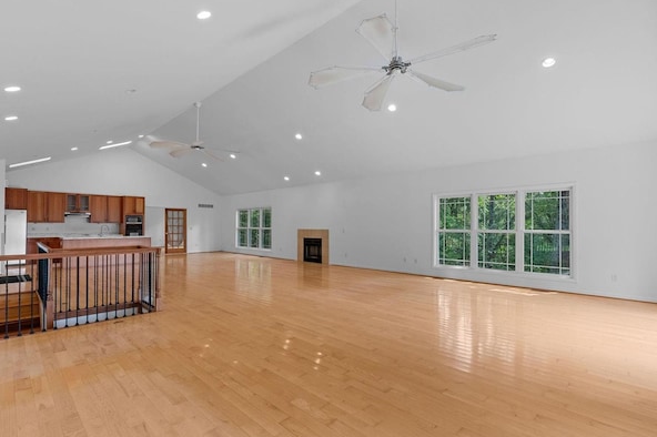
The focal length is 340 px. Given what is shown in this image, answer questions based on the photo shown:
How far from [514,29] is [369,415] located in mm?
4296

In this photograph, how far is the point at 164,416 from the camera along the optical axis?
2103mm

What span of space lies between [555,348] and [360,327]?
78.2 inches

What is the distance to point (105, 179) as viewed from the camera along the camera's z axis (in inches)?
445

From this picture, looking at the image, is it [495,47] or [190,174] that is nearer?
[495,47]

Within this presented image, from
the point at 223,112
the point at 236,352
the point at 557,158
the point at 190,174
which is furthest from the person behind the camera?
the point at 190,174

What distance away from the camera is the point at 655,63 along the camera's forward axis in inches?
164

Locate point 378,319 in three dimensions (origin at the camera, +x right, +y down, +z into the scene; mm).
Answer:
(646, 1312, 4389)

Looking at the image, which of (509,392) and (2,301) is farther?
(2,301)

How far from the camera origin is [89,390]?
7.91 feet

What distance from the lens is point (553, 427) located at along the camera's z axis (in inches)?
82.3

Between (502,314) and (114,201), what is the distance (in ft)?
39.1

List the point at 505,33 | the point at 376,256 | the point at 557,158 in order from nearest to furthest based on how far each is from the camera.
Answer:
the point at 505,33
the point at 557,158
the point at 376,256

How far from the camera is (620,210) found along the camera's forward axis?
5693 millimetres

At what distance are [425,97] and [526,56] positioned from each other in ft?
5.13

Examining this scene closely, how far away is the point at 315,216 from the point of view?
10837 mm

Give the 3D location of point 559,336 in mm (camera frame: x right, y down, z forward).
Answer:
(2562, 1313, 3828)

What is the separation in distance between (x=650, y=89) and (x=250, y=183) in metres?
10.4

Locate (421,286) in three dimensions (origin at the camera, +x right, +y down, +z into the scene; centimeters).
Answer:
(181, 134, 669)

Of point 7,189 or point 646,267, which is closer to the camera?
point 646,267

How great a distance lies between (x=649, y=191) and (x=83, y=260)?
12.2 metres

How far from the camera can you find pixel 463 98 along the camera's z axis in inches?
214

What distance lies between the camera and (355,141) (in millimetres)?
7609
